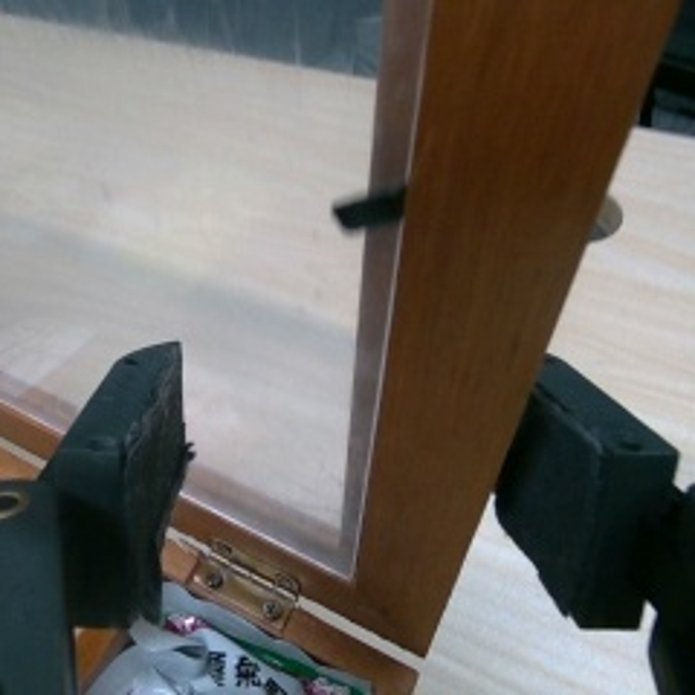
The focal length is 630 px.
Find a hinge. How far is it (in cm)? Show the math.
Location: (238, 580)
Endpoints: (198, 561), (294, 608)
Span in pixels = √((294 - 198)² + (608 - 561)²) = 107 px
Real span ≈ 2.5 cm
Distance from the camera = focal length · real span / span in pixels = 630 · 2.5 / 107 = 14.7 cm
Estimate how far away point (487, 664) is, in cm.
18.0
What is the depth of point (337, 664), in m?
0.14
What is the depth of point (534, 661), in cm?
18.0
